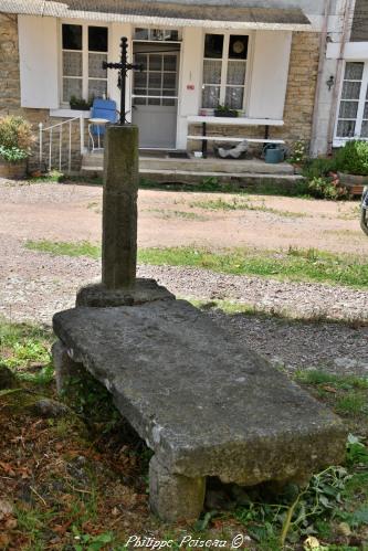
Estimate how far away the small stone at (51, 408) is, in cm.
325.4
